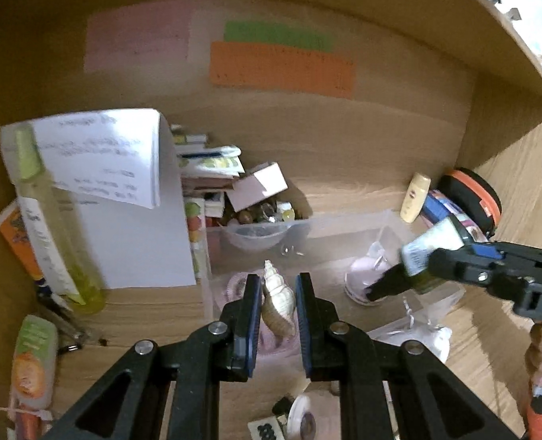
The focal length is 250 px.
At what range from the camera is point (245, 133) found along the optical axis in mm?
324

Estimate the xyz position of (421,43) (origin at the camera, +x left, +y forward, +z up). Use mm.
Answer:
(-247, 269, 296)

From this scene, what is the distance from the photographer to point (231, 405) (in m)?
0.171

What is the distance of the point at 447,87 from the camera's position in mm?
329

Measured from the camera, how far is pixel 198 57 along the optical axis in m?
0.249

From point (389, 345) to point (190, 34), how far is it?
0.347m

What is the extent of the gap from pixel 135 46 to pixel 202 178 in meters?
0.206

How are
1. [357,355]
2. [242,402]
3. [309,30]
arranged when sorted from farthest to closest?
[309,30], [242,402], [357,355]

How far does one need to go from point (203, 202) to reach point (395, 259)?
0.262 metres

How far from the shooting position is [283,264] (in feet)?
1.066

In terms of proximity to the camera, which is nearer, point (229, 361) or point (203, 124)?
point (229, 361)

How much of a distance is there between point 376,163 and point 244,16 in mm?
324

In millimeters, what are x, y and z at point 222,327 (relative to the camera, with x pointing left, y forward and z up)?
(18, 81, -38)

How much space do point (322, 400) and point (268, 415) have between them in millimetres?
64

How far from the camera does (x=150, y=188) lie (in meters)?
0.154

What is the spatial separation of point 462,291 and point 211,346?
261mm

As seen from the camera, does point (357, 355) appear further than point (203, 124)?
No

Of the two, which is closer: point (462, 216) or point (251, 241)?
point (251, 241)

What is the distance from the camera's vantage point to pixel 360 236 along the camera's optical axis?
332 millimetres

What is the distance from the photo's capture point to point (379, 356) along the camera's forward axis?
66 mm

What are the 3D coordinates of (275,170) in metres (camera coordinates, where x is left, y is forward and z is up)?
(-0.005, 0.293, 0.060)

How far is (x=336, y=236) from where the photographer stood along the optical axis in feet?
1.040

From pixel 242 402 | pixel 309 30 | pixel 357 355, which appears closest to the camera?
pixel 357 355
